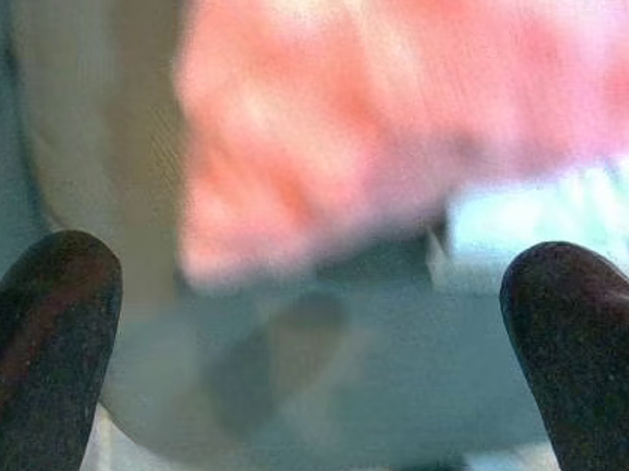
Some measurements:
the point at (602, 425) to the point at (481, 48) straight line (centimetres) ... 6
the point at (379, 306) behind the point at (602, 425) (depth) (centimetres) ... 11
the point at (77, 293) z-depth (centimetres) ... 8
the point at (71, 315) or the point at (488, 9) in front ... point at (71, 315)
estimated depth of the point at (406, 39) (centimetres) ... 10
